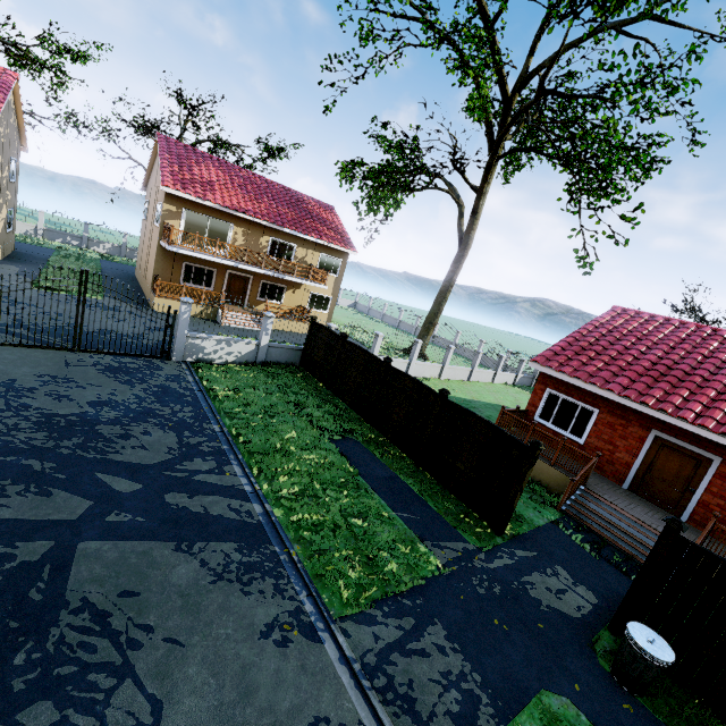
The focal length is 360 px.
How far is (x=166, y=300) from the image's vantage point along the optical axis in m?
20.8

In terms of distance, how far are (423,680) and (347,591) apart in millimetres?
1706

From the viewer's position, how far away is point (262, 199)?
83.0 ft

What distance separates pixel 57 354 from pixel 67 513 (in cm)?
800

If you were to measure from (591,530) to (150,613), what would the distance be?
1090 cm

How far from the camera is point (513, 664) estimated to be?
5875 mm

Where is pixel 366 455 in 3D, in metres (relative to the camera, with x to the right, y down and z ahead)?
(0.12, 2.87, 11.27)

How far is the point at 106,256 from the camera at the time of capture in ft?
110

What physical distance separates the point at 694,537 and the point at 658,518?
0.86 meters

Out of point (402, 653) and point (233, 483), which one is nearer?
point (402, 653)

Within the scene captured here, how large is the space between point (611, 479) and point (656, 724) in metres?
8.34

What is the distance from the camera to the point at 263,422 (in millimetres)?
11266

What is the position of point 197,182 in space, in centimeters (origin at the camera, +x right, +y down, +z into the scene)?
(-997, -1093, 2194)

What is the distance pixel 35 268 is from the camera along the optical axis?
22125 mm

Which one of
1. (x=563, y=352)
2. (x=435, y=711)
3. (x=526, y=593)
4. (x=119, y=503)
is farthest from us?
(x=563, y=352)

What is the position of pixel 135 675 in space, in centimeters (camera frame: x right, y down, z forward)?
(-275, 378, 439)

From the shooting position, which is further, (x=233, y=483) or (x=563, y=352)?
(x=563, y=352)

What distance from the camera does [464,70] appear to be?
20.5m

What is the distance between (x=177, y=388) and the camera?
39.7ft

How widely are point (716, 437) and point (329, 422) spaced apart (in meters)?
11.4

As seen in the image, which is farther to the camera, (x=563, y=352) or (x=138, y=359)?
(x=563, y=352)

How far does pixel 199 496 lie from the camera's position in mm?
7602

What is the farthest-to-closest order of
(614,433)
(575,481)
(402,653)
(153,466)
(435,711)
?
(614,433) → (575,481) → (153,466) → (402,653) → (435,711)
